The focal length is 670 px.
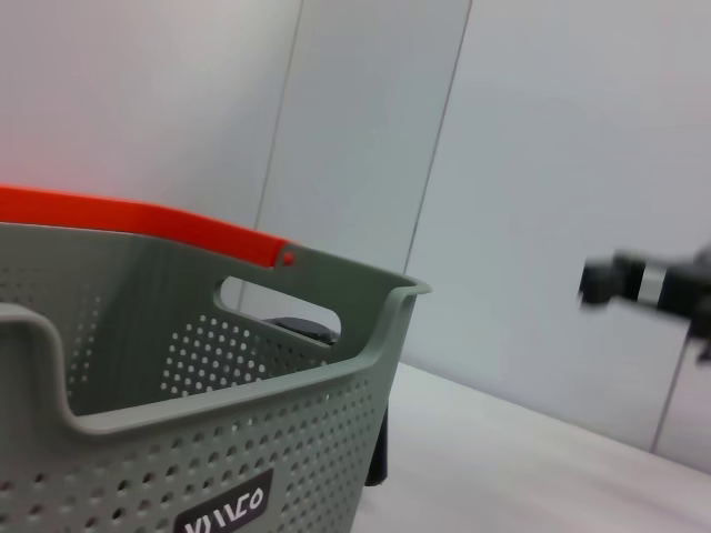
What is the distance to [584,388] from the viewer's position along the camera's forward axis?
871 millimetres

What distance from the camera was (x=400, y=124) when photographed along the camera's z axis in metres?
0.88

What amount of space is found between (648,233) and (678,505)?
1.058ft

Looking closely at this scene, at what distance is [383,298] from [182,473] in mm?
211

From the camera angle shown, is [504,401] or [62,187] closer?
[62,187]

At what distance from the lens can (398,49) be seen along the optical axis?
2.728ft

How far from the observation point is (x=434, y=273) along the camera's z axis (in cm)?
97.1

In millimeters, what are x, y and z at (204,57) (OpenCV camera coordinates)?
(-120, -179, 568)

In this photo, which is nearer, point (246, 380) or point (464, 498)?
point (246, 380)

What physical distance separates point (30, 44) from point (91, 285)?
165 mm

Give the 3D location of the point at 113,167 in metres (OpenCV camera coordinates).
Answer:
(-0.179, -0.079, 0.520)

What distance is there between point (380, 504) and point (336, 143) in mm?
407

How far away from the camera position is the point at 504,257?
92.0cm

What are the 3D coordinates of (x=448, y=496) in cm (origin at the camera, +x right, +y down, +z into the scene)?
(8.4, 19.2, 57.7)

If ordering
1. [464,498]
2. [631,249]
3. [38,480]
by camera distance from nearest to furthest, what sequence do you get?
[38,480], [464,498], [631,249]

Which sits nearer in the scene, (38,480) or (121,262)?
(38,480)

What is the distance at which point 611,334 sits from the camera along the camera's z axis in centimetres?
85.4

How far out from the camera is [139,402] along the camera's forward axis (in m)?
0.51

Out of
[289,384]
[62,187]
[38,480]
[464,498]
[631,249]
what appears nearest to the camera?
[38,480]

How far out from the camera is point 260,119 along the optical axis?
2.109 ft

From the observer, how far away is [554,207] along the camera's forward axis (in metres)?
0.89

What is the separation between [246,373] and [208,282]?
7.5cm

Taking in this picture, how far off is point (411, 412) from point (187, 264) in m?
0.37
